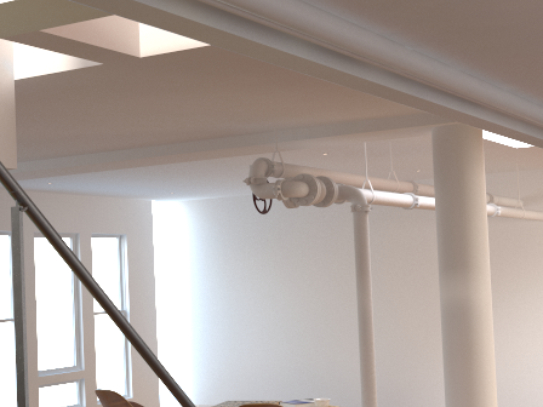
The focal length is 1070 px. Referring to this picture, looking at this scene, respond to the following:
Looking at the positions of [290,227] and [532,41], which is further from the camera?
[290,227]

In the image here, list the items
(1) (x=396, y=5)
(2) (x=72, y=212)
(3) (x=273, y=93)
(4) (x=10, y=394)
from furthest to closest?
1. (2) (x=72, y=212)
2. (4) (x=10, y=394)
3. (3) (x=273, y=93)
4. (1) (x=396, y=5)

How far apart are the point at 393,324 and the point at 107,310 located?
11.1 metres

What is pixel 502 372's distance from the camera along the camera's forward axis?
12.6 metres

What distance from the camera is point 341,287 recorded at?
1360 centimetres

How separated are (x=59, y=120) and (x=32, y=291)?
19.8 feet

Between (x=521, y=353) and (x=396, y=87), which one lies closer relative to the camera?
(x=396, y=87)

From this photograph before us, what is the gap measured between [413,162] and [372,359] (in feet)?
13.5

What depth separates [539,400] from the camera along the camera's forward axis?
1237 centimetres

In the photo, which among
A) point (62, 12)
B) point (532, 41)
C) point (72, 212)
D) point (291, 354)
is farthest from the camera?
point (291, 354)

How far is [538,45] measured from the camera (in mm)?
3286

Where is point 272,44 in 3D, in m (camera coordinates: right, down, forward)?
(0.00, -0.41, 2.76)

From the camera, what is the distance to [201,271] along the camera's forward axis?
14.6 metres

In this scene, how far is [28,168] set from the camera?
28.3 feet

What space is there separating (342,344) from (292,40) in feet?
35.9

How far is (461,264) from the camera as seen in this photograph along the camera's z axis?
6.97 m

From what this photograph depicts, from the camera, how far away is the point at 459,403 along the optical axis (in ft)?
22.7

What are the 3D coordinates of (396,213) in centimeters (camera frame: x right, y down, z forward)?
(153, 13, 1329)

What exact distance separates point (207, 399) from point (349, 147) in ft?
20.0

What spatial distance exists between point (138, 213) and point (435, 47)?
441 inches

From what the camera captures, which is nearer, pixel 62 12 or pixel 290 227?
pixel 62 12

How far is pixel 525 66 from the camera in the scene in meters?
3.61

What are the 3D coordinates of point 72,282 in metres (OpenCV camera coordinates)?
(-2.44, 0.97, 13.00)
